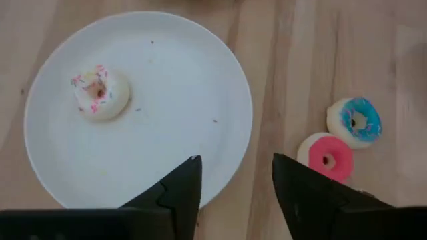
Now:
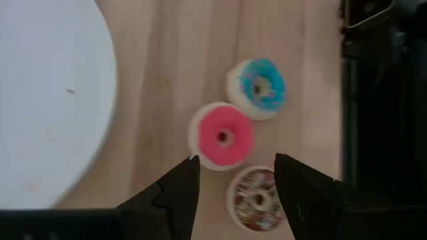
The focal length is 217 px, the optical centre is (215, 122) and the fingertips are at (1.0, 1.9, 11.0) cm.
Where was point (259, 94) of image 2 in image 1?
[355, 126]
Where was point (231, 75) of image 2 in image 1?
[332, 110]
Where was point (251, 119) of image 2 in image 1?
[350, 147]
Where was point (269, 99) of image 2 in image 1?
[365, 131]
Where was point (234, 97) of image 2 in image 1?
[335, 129]
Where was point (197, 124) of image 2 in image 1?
[307, 149]
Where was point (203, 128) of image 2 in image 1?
[312, 152]
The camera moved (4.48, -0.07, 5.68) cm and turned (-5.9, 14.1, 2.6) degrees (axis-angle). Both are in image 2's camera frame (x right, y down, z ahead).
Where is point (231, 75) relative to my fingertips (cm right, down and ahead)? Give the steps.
In image 1: (332, 110)
Lens distortion: small
With the camera's turn undone = (332, 110) rotated by (5.9, -14.1, -2.6) degrees = (270, 86)
Disparity in x = 270 - 231 = 39 px
Pixels from centre = 270 - 215 = 55 px
Depth = (focal length * move right - pixels from centre * move ahead) / disparity = (217 * 4.48 - 55 * 5.68) / 39 = (972.16 - 312.4) / 39 = 659.76 / 39 = 16.9 cm
Right of the camera = (x - centre x) * depth / focal length = (231 - 215) * 16.9 / 217 = 1.2 cm
Down from the camera = (y - centre y) * depth / focal length = (75 - 122) * 16.9 / 217 = -3.7 cm
From the fingertips = (right, down, depth) - fingertips = (1.2, -3.7, 16.9) - (1.0, 1.9, 11.0) = (0.2, -5.6, 5.9) cm
Between the fingers? no
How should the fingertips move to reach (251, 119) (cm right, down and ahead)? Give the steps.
In image 1: (350, 147)
Lens distortion: small
With the camera's turn undone = (350, 147) rotated by (5.9, -14.1, -2.6) degrees = (285, 119)
Disparity in x = 285 - 251 = 34 px
Pixels from centre = 285 - 215 = 70 px
Depth = (focal length * move right - pixels from centre * move ahead) / disparity = (217 * 4.48 - 70 * 5.68) / 34 = (972.16 - 397.6) / 34 = 574.56 / 34 = 16.9 cm
Right of the camera = (x - centre x) * depth / focal length = (251 - 215) * 16.9 / 217 = 2.8 cm
Down from the camera = (y - centre y) * depth / focal length = (119 - 122) * 16.9 / 217 = -0.2 cm
From the fingertips = (right, down, depth) - fingertips = (2.8, -0.2, 16.9) - (1.0, 1.9, 11.0) = (1.8, -2.1, 5.9) cm
Between the fingers? no
